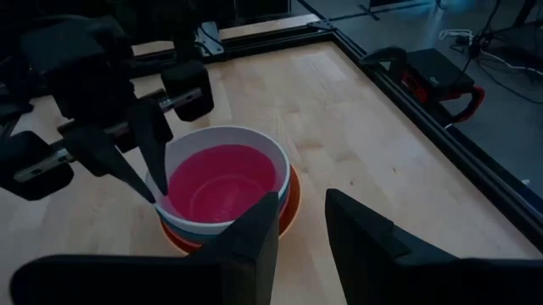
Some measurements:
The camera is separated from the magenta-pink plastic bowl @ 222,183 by 0.353 meters.
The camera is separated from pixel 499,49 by 2.353 meters.
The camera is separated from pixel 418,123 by 0.472 meters.
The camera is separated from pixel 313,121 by 0.504 meters.
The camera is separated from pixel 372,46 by 2.581 meters.
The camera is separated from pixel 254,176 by 0.345 meters.
